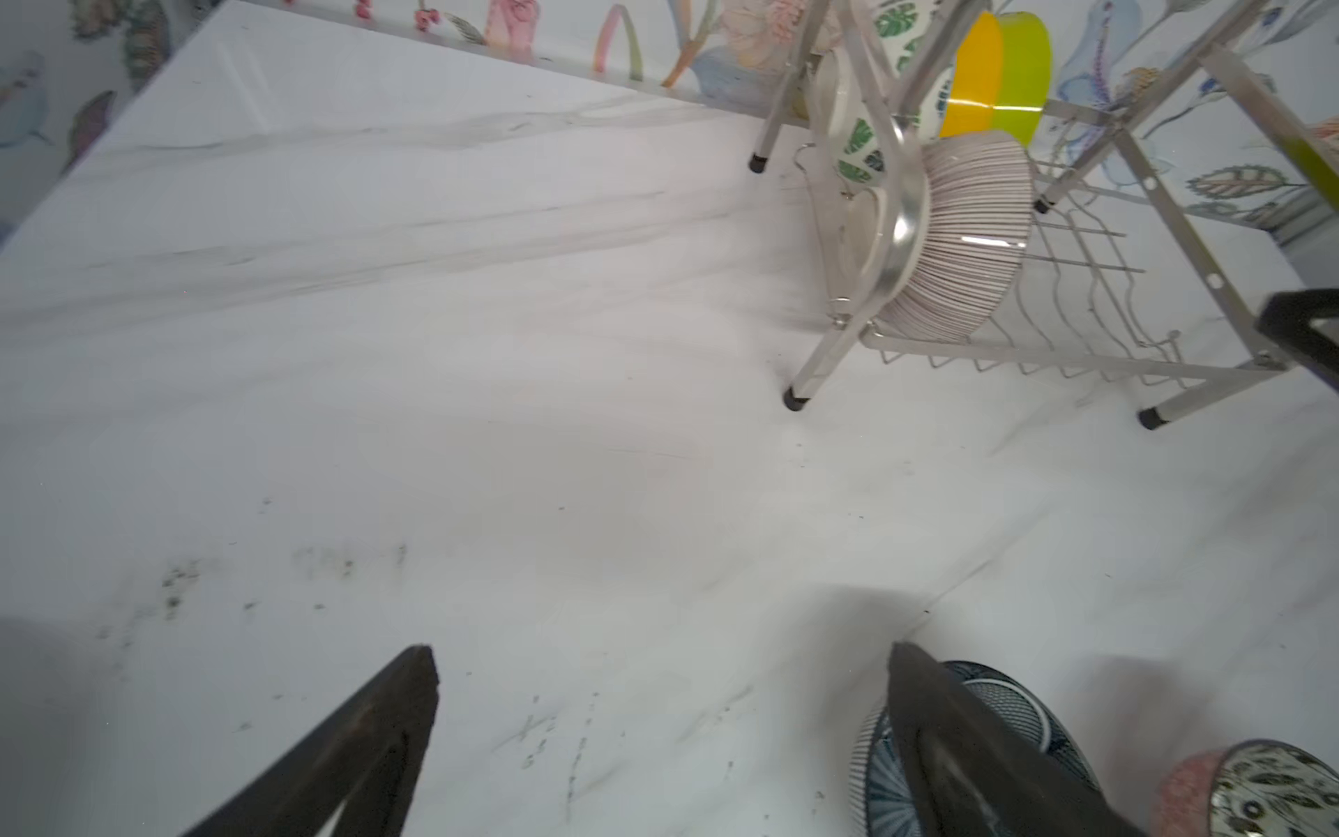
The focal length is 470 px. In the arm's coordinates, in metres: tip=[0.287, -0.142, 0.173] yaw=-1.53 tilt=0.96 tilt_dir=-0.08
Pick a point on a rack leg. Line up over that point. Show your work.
Rack leg: pixel (778, 100)
Where the gripper would land: (601, 678)
Gap right in the picture ≈ 0.121 m
Gap up in the picture ≈ 0.389 m
Picture right, in the arm's axes = (cos(yaw), sin(yaw)) = (cos(-1.53), sin(-1.53)) = (0.041, -0.999)
Picture up, in the arm's axes = (-sin(yaw), cos(yaw)) = (0.999, 0.041)
Move = gap right · picture right + gap up · picture up = 0.121 · (0.041, -0.999) + 0.389 · (0.999, 0.041) = (0.394, -0.105) m
Goal = tip + move = (0.287, -0.142) + (0.394, -0.105) = (0.681, -0.247) m
Distance to move = √(0.394² + (-0.105)²) = 0.408 m
Already lined up (within 0.02 m)? 0.408 ≥ 0.02, so no
